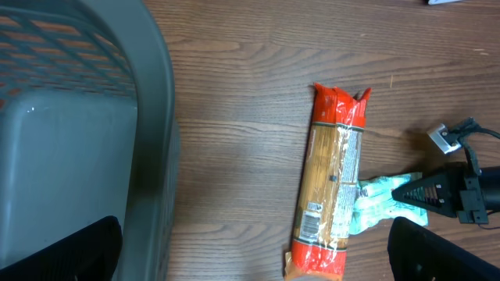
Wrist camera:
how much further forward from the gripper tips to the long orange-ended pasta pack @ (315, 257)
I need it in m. about 0.192 m
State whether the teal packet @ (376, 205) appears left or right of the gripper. right
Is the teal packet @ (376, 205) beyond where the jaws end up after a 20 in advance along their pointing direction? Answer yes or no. no
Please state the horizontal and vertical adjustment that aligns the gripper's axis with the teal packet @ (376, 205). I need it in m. 0.193 m right / 0.188 m down
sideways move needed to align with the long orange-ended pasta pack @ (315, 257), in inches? 3.8 in right
